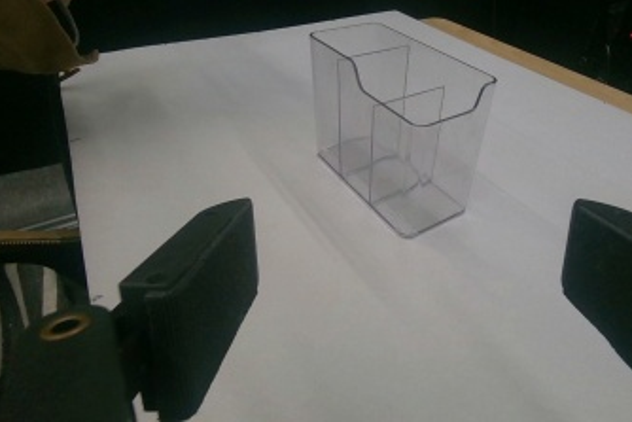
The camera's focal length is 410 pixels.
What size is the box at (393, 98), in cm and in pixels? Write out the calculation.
Physical span: about 12.2 cm
Opposite edges: (368, 203), (408, 38)
Apparent span = sqrt((408 - 368)^2 + (203 - 38)^2) = 170 px
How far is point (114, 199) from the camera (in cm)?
29.7
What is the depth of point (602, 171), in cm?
35.5
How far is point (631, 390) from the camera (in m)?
0.201
